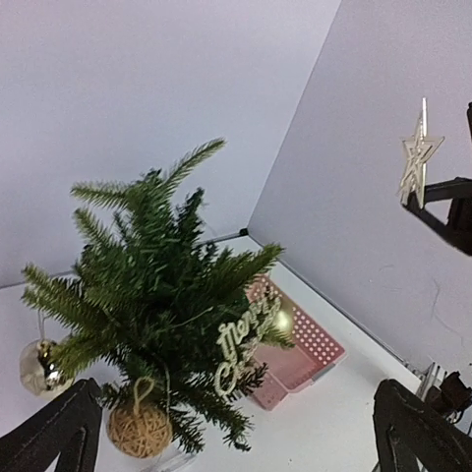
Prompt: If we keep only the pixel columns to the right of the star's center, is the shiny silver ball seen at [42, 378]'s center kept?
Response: No

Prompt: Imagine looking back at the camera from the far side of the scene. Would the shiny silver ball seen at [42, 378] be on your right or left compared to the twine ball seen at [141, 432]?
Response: Right

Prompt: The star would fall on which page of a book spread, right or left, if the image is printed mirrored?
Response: Left

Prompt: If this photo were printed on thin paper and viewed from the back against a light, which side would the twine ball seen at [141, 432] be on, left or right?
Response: Right

